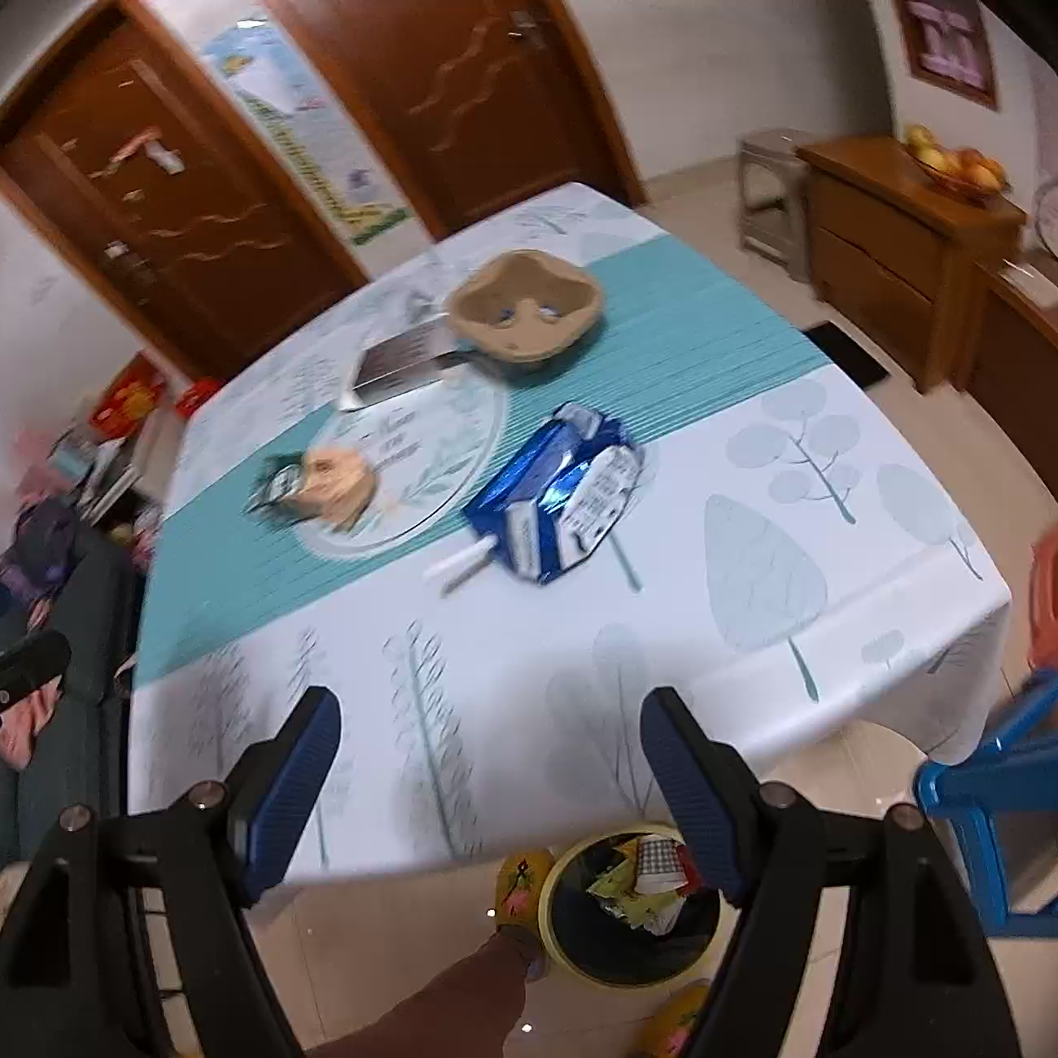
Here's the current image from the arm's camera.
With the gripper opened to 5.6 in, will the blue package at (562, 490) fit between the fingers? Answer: Yes.
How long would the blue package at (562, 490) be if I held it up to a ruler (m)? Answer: Maybe 0.098 m.
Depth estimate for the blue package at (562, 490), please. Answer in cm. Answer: 25.4 cm, roughly.
